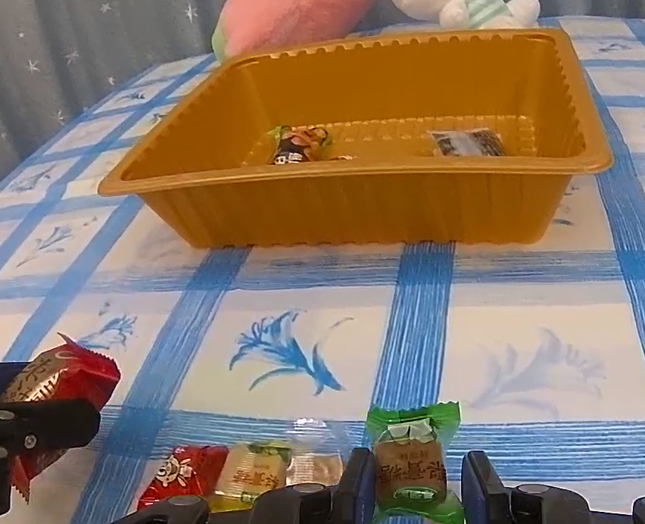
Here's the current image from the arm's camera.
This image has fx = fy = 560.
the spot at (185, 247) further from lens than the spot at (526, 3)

no

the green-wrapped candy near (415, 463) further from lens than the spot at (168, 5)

no

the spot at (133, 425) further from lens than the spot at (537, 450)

yes

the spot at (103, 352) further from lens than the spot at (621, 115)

no

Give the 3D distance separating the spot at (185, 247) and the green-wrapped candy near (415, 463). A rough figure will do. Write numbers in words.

twenty-five centimetres

